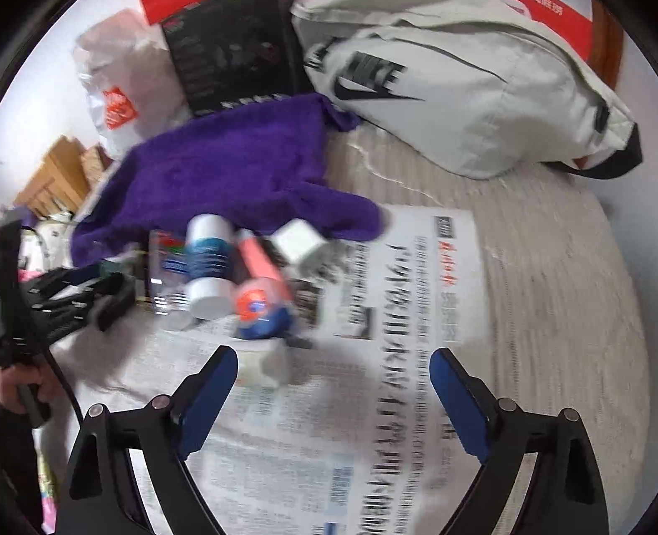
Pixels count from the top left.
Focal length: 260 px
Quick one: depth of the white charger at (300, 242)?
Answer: roughly 16.9 cm
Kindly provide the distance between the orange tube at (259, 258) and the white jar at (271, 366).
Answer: roughly 8.2 cm
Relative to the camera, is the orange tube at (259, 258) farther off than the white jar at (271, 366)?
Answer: yes
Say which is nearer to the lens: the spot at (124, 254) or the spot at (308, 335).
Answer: the spot at (308, 335)
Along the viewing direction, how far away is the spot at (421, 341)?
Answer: roughly 14.7 cm
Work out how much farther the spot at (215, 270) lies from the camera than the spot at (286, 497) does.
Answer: roughly 5.7 cm
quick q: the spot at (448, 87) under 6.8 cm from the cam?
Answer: no
